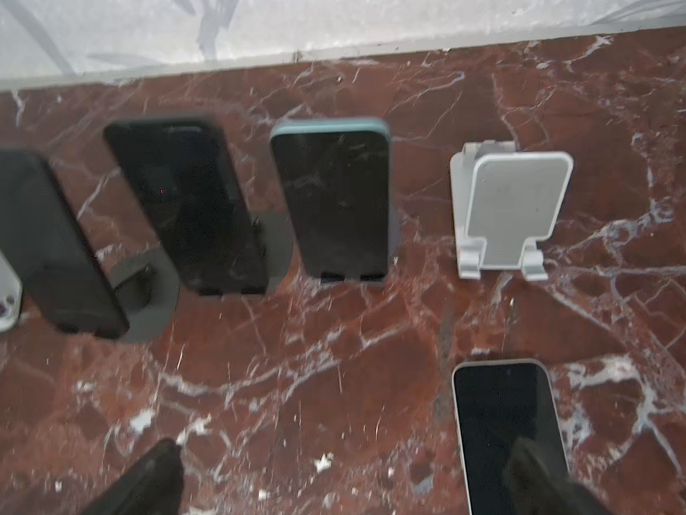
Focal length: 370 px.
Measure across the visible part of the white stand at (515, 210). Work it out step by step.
Actual size ≈ 8.6 cm
Opposite edges: (454, 209), (558, 211)
Apparent size = √((558 - 454)² + (211 - 209)²) = 104 px
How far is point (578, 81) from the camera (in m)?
0.383
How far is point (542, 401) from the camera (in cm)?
27.3
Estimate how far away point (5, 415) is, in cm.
32.8
